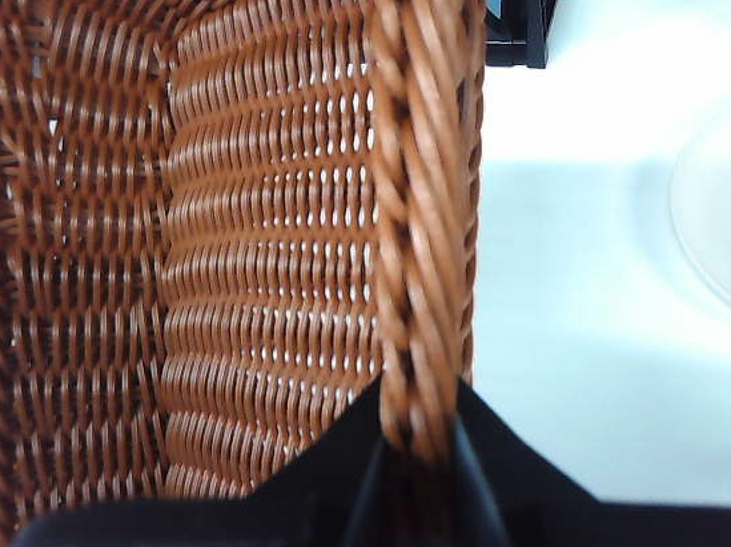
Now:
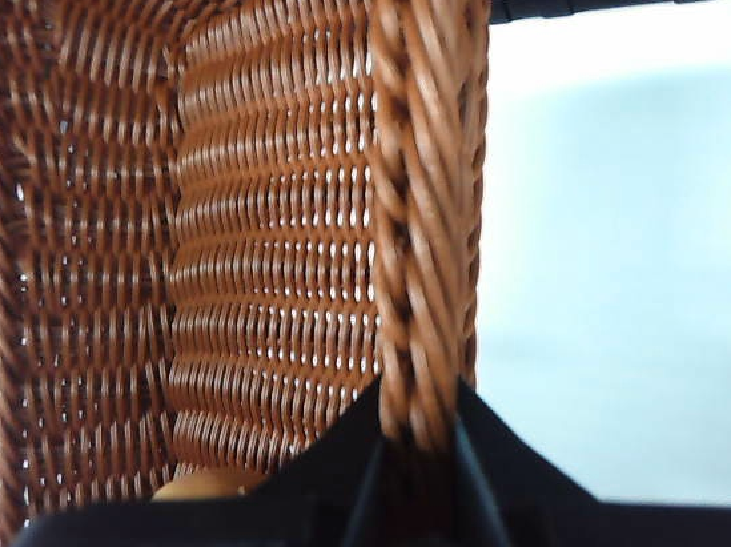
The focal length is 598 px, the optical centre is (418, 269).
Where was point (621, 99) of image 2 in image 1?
hidden
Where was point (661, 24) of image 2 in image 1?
hidden
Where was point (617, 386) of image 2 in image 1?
hidden
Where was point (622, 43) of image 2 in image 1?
hidden
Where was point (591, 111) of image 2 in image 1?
hidden
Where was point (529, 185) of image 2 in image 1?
hidden
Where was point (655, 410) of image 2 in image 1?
hidden
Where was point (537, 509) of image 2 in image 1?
on the gripper
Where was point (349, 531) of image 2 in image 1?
on the gripper
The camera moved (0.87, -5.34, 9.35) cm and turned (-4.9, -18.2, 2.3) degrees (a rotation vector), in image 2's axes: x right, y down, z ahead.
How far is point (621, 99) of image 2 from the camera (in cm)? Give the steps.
Same point in image 1: hidden, so can't triangulate
Depth by eye ≈ 40.3 cm
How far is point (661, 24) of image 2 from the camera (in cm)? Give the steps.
Same point in image 1: hidden, so can't triangulate
Depth by eye ≈ 41.2 cm
